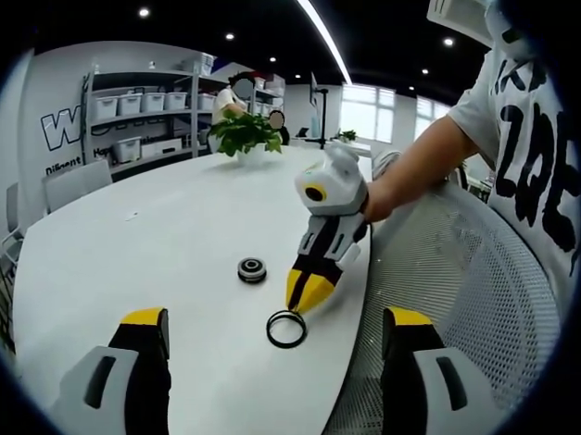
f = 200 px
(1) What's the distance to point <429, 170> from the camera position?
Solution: Somewhere near 0.248 meters.
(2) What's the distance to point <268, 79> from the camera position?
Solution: Somewhere near 3.914 meters.
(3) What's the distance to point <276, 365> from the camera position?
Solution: Somewhere near 0.165 meters.
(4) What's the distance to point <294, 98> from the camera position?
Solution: Somewhere near 5.131 meters.
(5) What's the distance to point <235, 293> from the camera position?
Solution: Somewhere near 0.252 meters.
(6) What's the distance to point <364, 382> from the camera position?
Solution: Somewhere near 0.140 meters.
